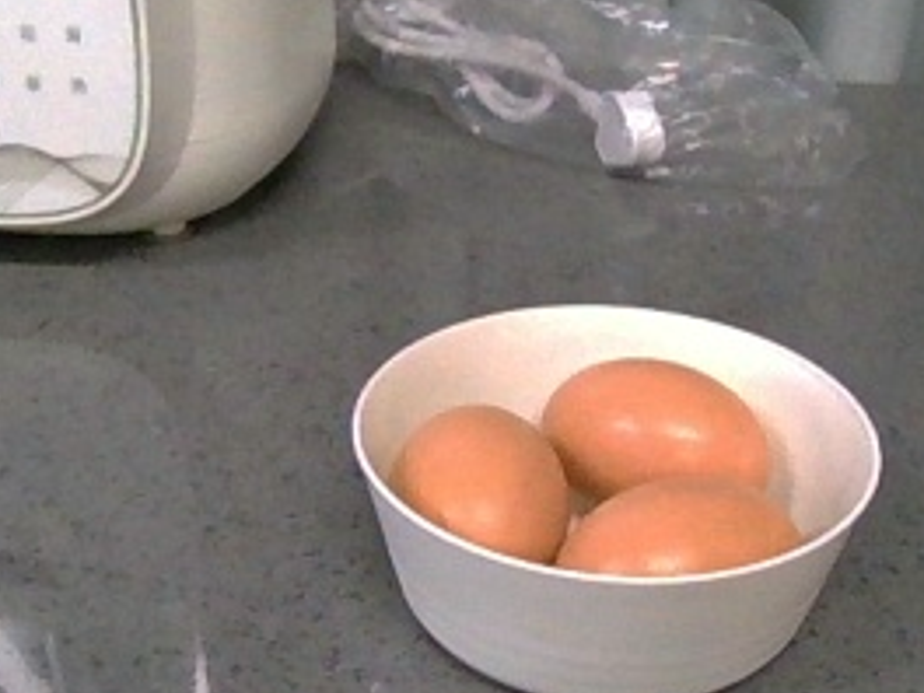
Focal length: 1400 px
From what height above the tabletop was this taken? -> 8.2 in.
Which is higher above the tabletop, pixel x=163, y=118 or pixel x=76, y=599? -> Pixel x=163, y=118.
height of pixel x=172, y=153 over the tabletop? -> 1.8 in.
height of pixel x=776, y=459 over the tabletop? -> 1.1 in.
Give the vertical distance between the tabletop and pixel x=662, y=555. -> 1.6 in.
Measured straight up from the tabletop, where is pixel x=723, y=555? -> 1.6 in.
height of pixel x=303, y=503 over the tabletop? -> 0.0 in.
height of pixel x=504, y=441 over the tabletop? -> 1.7 in.
